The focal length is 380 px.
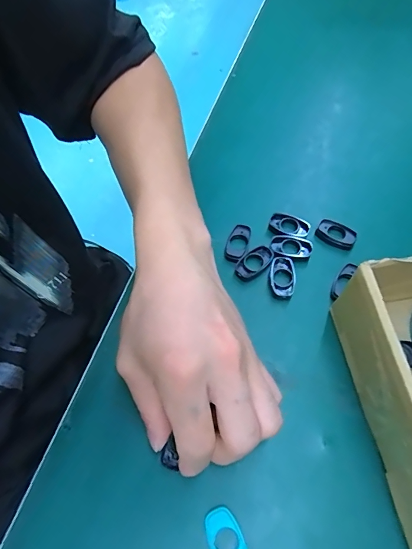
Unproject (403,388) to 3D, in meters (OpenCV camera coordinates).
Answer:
(0.096, 0.055, 0.184)

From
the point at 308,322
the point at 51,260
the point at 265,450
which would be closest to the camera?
the point at 265,450

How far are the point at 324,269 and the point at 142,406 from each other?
0.557 feet

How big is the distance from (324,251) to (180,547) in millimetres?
224

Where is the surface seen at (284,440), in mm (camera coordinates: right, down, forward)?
(50, 105, 239)

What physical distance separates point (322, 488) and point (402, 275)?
0.476ft

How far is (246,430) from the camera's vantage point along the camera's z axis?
189 mm

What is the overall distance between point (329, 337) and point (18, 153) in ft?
0.82

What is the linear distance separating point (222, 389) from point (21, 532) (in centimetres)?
15.0

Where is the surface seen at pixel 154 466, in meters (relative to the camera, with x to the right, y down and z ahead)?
(-0.032, 0.119, 0.236)

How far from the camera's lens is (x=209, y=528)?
0.21 meters

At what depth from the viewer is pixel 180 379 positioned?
0.18 meters

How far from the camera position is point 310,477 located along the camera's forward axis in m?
0.23

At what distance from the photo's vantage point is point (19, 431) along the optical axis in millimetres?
304

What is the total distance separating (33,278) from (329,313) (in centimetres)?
23.3

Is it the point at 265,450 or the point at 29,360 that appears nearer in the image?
the point at 265,450

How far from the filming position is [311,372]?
0.853 ft

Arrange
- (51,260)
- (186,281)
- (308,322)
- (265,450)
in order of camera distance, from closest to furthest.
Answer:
(186,281)
(265,450)
(308,322)
(51,260)

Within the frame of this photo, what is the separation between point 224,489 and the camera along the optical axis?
8.89 inches

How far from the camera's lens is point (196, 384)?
18.0 cm

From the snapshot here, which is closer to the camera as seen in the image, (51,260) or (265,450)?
(265,450)

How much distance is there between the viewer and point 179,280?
8.42 inches
